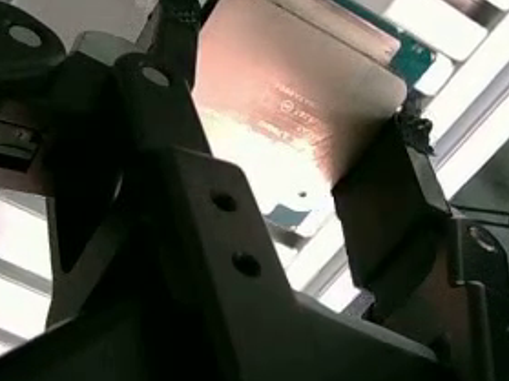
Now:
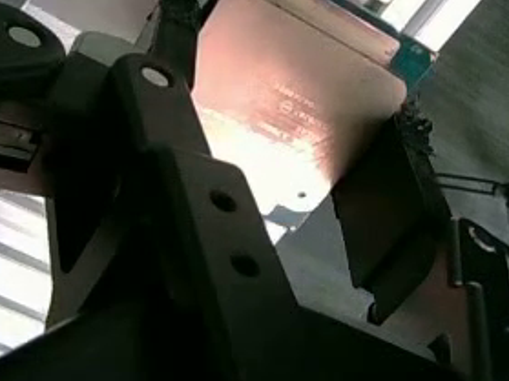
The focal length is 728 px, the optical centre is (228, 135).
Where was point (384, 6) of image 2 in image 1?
[427, 99]
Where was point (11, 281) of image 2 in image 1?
out of view
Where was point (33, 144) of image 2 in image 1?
on the gripper
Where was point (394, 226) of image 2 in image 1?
on the gripper
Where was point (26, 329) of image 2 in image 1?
out of view
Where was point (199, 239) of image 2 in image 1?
on the gripper
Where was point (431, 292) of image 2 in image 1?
on the gripper
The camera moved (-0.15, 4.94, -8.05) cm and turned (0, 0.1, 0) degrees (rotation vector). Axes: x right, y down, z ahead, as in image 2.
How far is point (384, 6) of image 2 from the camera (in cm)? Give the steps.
In image 1: (427, 99)
Lens distortion: small
Corrected for the turn = (427, 99) rotated by (0, -0.1, 0) degrees = (426, 99)
Parallax in y = 99 - 6 = 93 px
Pixels from centre = 99 - 135 = -36 px
Depth = (focal length * move down - pixels from centre * move ahead) / parallax = (728 * 4.94 - (-36) * (-8.05)) / 93 = (3596.32 - 289.8) / 93 = 3306.52 / 93 = 35.6 cm
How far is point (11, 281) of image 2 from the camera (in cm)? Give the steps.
In image 1: out of view, so can't triangulate
Estimated depth ≈ 44.7 cm
